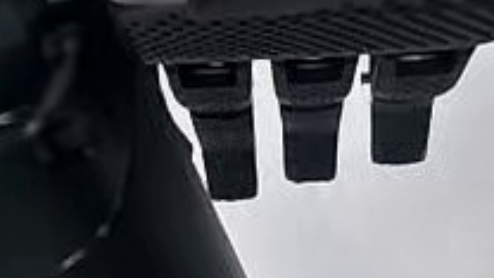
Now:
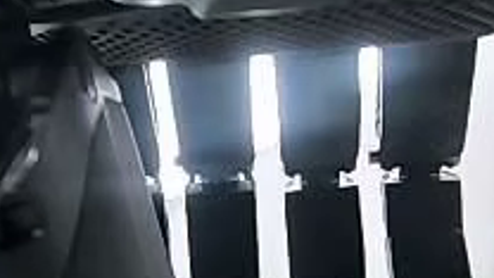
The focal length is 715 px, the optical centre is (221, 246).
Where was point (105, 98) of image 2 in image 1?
moved
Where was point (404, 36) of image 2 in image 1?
on the gripper
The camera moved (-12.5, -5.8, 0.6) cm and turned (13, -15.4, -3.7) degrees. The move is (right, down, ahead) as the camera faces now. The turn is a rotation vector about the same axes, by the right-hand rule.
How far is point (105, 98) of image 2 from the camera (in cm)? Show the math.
Match in image 1: it moved, so can't triangulate
Depth by eye ≈ 6.2 cm
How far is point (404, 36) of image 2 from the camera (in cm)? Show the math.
Match in image 1: it moves with the camera, so can't triangulate
Depth by eye ≈ 8.1 cm
